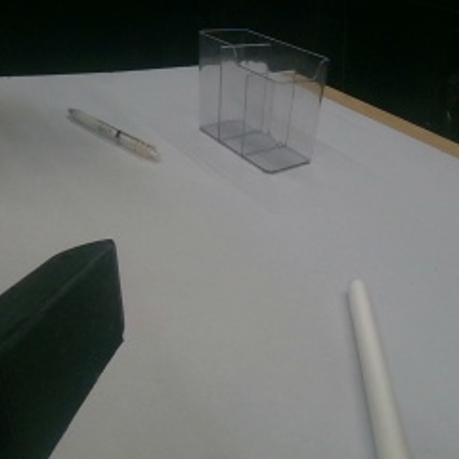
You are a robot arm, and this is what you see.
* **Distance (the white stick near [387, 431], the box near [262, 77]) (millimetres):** 293
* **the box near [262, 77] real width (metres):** 0.12
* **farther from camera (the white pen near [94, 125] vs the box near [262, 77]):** white pen
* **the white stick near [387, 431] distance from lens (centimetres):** 18
